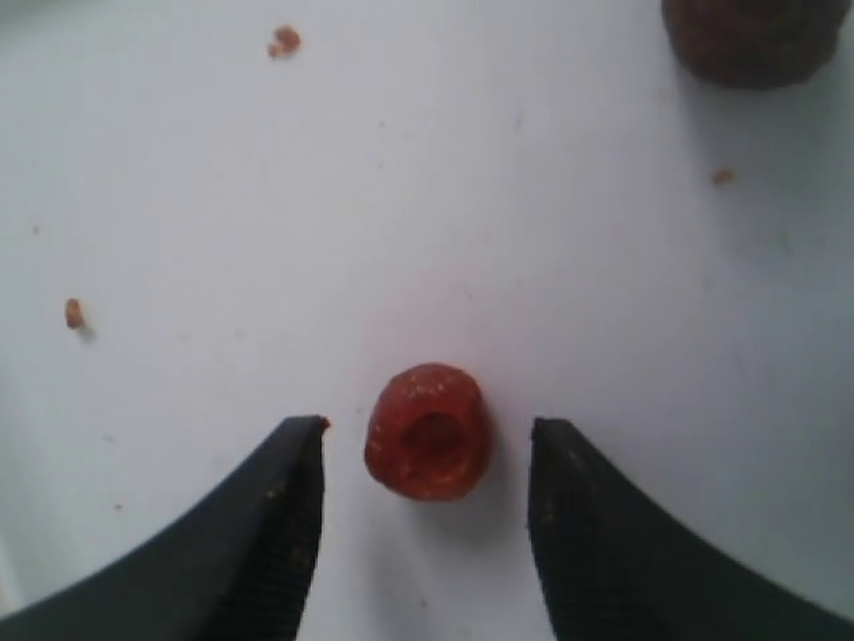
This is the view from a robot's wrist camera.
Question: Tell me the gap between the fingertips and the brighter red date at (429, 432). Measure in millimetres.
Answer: 6 mm

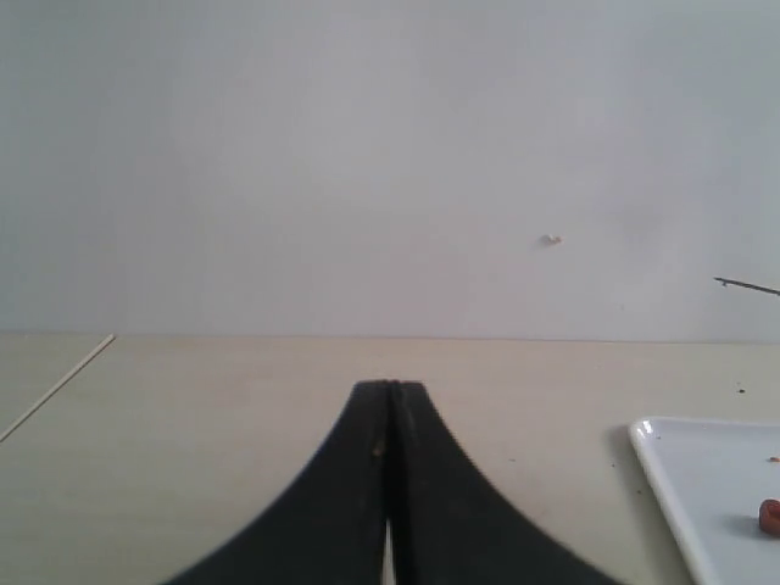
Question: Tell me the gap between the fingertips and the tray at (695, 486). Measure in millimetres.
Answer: 436 mm

